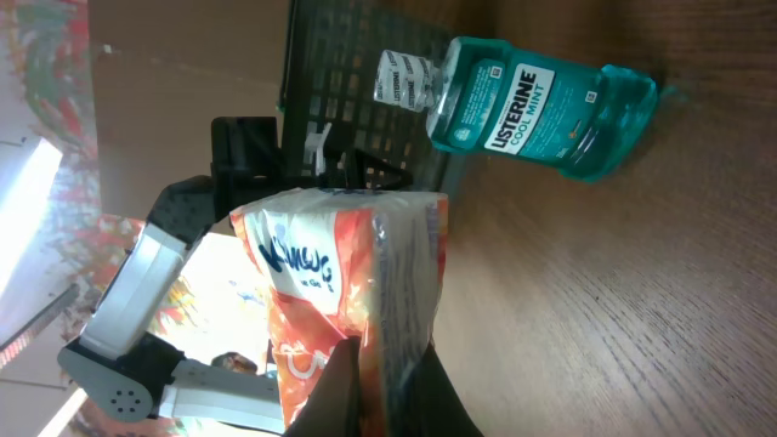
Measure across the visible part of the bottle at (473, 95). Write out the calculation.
Real span: about 17.4 cm
Edge pixels: (378, 75), (641, 131)
Apparent span = sqrt((641 - 378)^2 + (131 - 75)^2) = 269 px
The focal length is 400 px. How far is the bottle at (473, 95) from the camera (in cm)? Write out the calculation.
Distance = focal length * real span / apparent span = 400 * 17.4 / 269 = 25.9 cm
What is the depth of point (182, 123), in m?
0.97
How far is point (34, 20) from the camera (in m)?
2.16
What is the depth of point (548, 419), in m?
0.30
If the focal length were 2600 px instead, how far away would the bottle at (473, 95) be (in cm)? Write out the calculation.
Distance = focal length * real span / apparent span = 2600 * 17.4 / 269 = 168.2 cm
